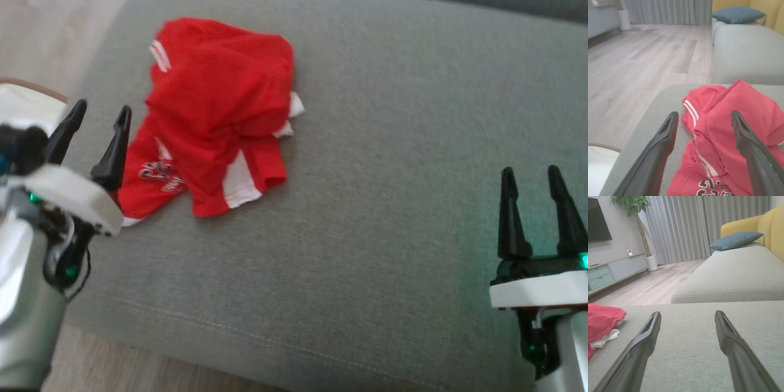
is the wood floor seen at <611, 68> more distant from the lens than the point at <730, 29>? Yes
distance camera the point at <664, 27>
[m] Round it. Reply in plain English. The distance between the camera and the point at <664, 27> comes out to 3.2 metres.
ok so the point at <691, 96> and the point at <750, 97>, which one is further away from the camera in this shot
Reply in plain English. Of the point at <691, 96> and the point at <750, 97>, the more distant from the viewpoint is the point at <691, 96>.
